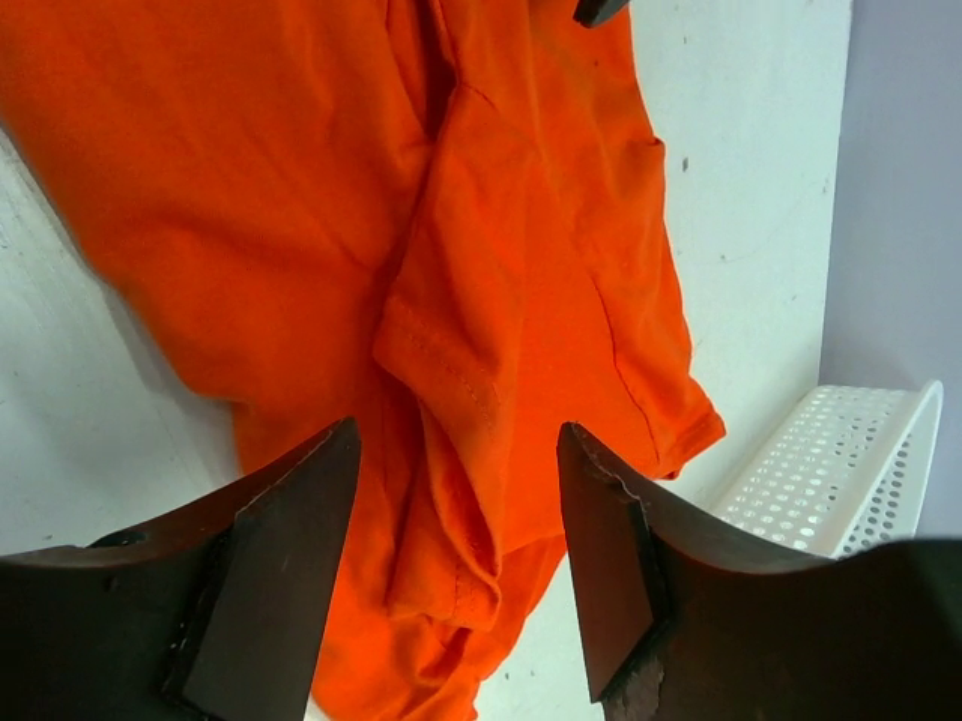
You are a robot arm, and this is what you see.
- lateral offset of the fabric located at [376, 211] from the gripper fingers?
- Left: 2.3 cm
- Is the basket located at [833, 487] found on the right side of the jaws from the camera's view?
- Yes
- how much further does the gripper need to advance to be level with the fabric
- Roughly 5.3 cm
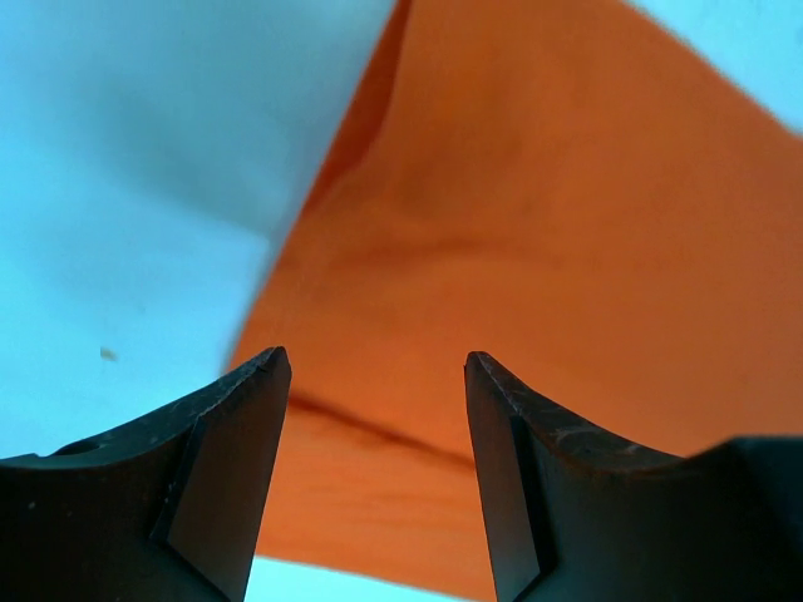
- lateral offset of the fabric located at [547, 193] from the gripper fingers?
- Right: 6.1 cm
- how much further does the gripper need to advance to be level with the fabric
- Roughly 6.1 cm
